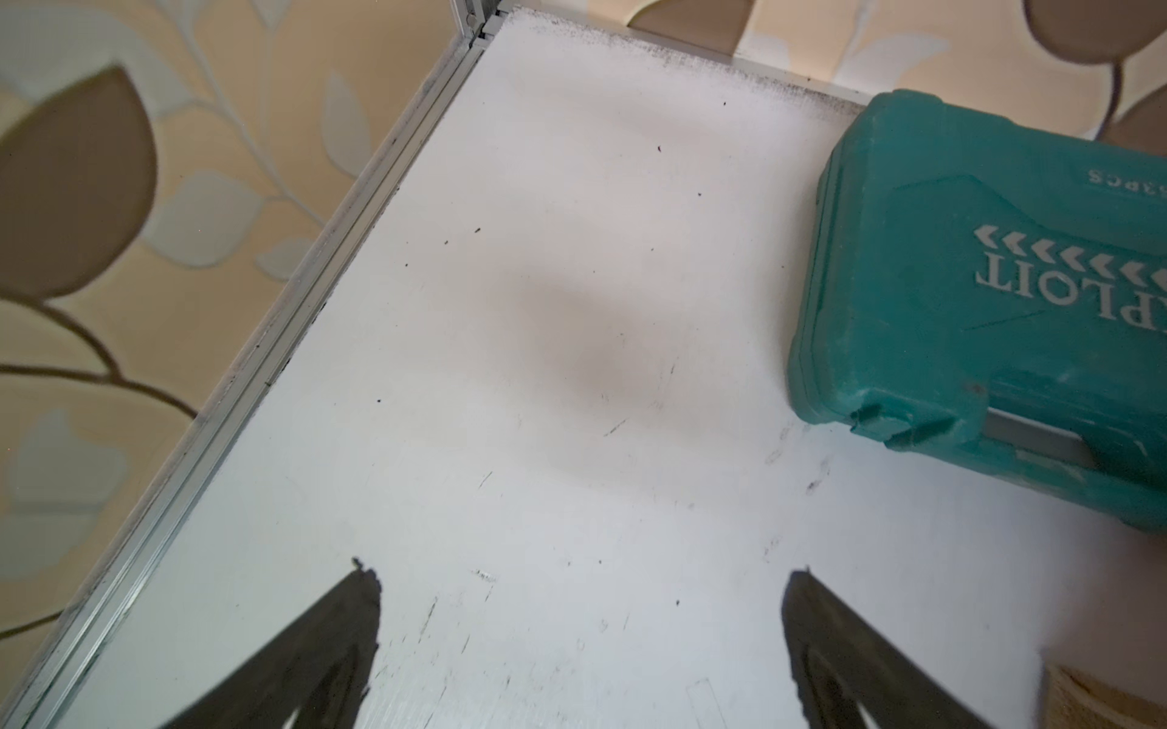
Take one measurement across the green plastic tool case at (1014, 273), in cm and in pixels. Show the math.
Physical size ≈ 18.1 cm
Edge pixels: (962, 465), (1053, 134)
Apparent size = √((1053 - 962)² + (465 - 134)²) = 343 px
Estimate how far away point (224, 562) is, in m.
0.22
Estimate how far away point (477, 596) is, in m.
0.21
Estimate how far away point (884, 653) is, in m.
0.07
